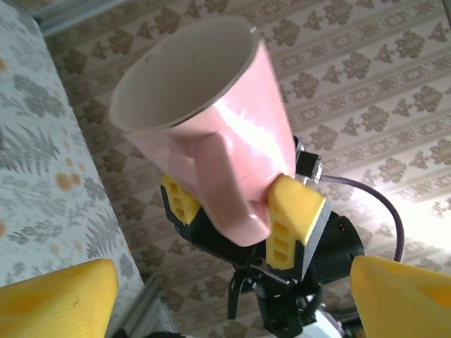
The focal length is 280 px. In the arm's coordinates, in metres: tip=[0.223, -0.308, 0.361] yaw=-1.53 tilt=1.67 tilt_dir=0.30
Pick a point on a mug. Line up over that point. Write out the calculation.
Mug: at (212, 127)
Going straight down, the gripper lands: left of the picture
Gap right in the picture ~ -0.048 m, after correcting for the viewing angle (in raw pixels, the point is right of the landing spot)
Gap up in the picture ~ 0.028 m
Picture right, in the arm's axes = (cos(yaw), sin(yaw)) = (cos(-1.53), sin(-1.53)) = (0.041, -0.999)
Picture up, in the arm's axes = (-sin(yaw), cos(yaw)) = (0.999, 0.041)
Move = gap right * picture right + gap up * picture up = -0.048 * (0.041, -0.999) + 0.028 * (0.999, 0.041) = (0.026, 0.049) m
New position = tip + move = (0.223, -0.308) + (0.026, 0.049) = (0.249, -0.259) m
Distance to move = sqrt(0.026**2 + 0.049**2) = 0.055 m
Lined up before moving (within 0.02 m)? 0.055 >= 0.02, so no
